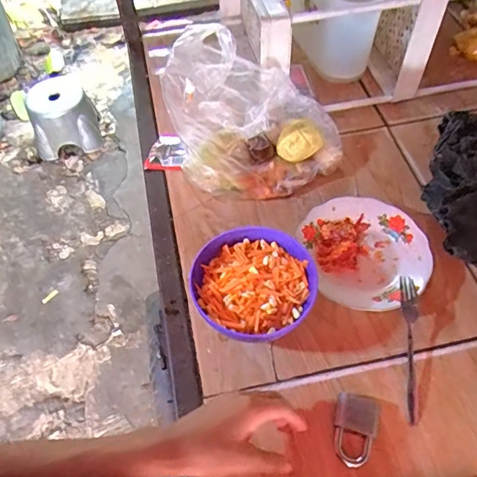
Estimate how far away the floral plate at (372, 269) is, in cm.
64.6
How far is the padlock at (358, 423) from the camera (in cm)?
51.5
